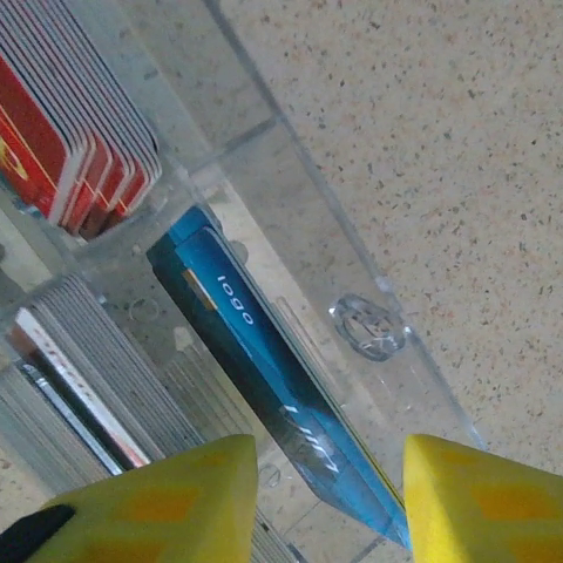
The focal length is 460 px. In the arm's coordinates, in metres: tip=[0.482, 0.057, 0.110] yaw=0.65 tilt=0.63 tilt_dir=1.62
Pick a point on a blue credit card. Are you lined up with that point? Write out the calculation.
Blue credit card: pixel (197, 269)
Where the gripper would land if lowered vertically: (307, 439)
Offset right in the image ≈ -0.025 m
Offset up in the image ≈ 0.039 m
Image right, in the arm's axes = (cos(yaw), sin(yaw)) = (cos(0.65), sin(0.65)) = (0.796, 0.605)
Image up, in the arm's axes = (-sin(yaw), cos(yaw)) = (-0.605, 0.796)
Move = offset right × image right + offset up × image up = -0.025 × (0.796, 0.605) + 0.039 × (-0.605, 0.796) = (-0.043, 0.016) m
New position = tip + move = (0.482, 0.057) + (-0.043, 0.016) = (0.439, 0.073) m
Length of the move = √((-0.043)² + 0.016²) = 0.046 m
Lined up (within 0.02 m)? 0.046 ≥ 0.02, so no
